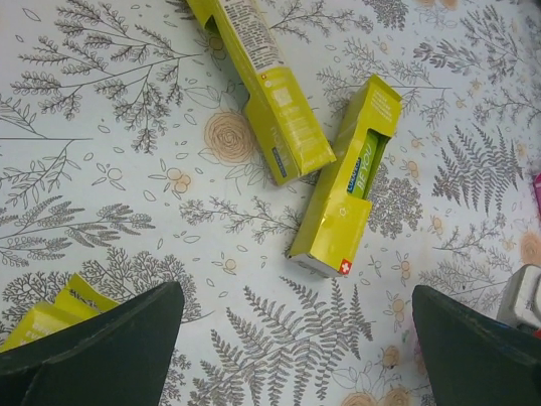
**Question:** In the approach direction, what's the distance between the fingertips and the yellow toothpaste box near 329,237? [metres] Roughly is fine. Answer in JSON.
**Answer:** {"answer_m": 0.10}

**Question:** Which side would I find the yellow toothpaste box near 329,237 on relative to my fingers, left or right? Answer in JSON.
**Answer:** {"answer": "right"}

